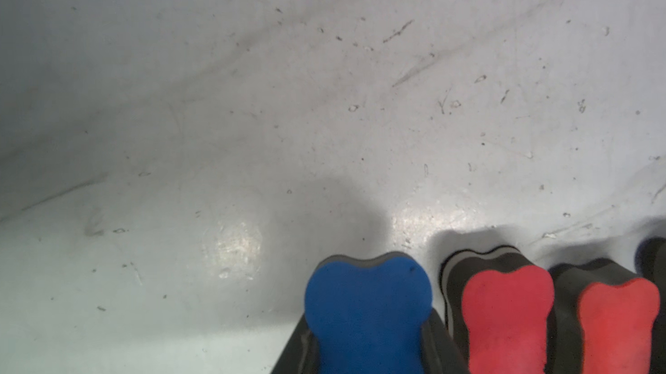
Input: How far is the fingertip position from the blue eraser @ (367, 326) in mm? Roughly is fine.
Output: About 19 mm
